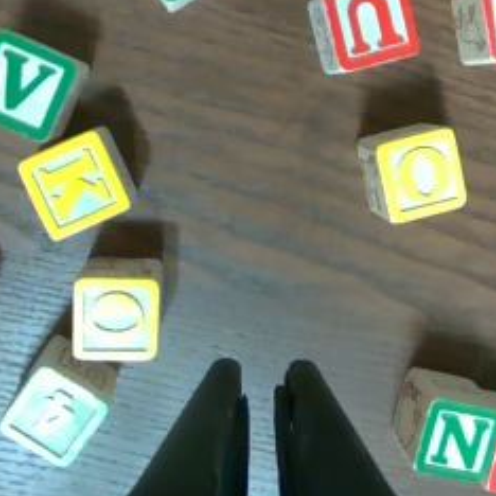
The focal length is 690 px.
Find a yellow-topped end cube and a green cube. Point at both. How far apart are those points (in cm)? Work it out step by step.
Yellow-topped end cube: pixel (410, 155), depth ≈ 24.7 cm
Green cube: pixel (28, 81), depth ≈ 23.2 cm
Gap across the image ≈ 13.4 cm
Depth gap = 24.7 - 23.2 = 1.5 cm
Straight-line distance = sqrt(gap across the image^2 + depth gap^2) = sqrt(13.4^2 + 1.5^2) = 13.5 cm
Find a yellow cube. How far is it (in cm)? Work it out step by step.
Pixel: (75, 176)
Opposite edges: (32, 204), (123, 163)
Size in pixels = sqrt((123 - 32)^2 + (204 - 163)^2) = 100 px
Physical size ≈ 3.4 cm
Depth = focal length * physical size / size in pixels = 690 * 3.4 / 100 = 23.5 cm
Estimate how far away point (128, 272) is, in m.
0.249
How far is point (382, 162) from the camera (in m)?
0.247
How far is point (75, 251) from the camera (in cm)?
26.9
